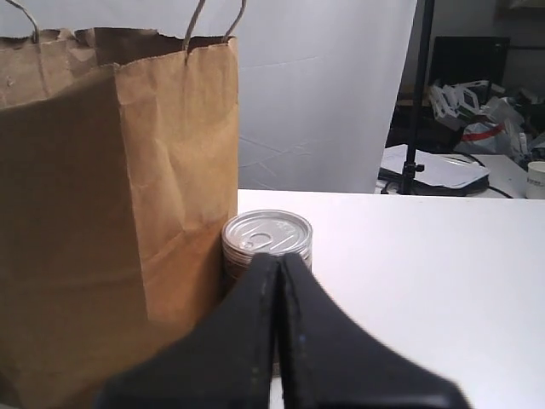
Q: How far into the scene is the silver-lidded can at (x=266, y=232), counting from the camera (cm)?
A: 35.0 centimetres
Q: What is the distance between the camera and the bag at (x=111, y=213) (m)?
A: 0.246 metres
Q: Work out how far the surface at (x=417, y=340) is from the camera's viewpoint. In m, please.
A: 0.400 metres
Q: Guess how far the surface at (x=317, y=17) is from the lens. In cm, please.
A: 93.3 centimetres
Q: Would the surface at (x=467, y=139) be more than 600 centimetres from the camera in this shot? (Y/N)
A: N
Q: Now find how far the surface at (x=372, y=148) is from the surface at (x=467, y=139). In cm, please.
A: 216.9 centimetres
